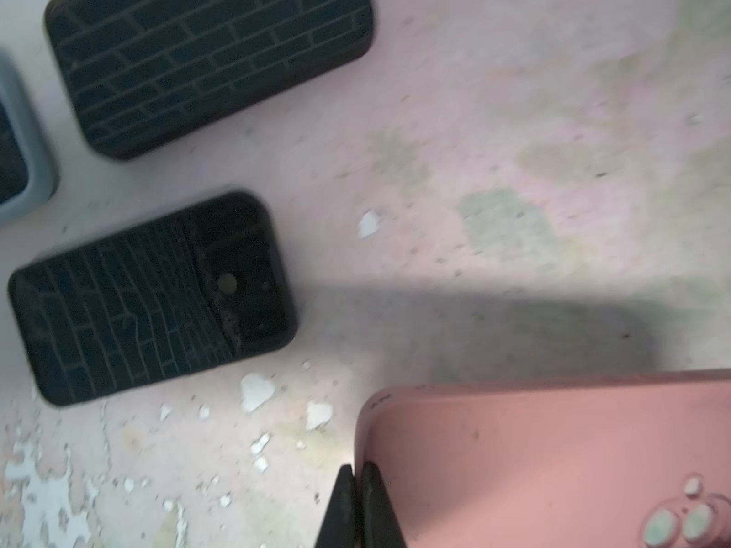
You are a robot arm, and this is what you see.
**Question:** Does the surface at <177, 524> lie beyond 4 inches of the camera?
**Answer:** yep

**Question:** Judging from the image, how far is the surface at <247, 434> from the surface at <521, 124>? Measure in inches.
**Answer:** 7.9

**Question:** Depth of the surface at <107, 235> from the viewer? Measure in inches.
**Answer:** 6.6

**Question:** Please report the distance between the lens and the surface at <584, 247>. Measure in inches.
**Answer:** 5.8

**Question:** distance from camera to the surface at <521, 124>? Measure in inches.
**Answer:** 5.9

**Question:** In this picture, how far from the camera is the surface at <247, 434>? Measure in inches.
**Answer:** 6.4

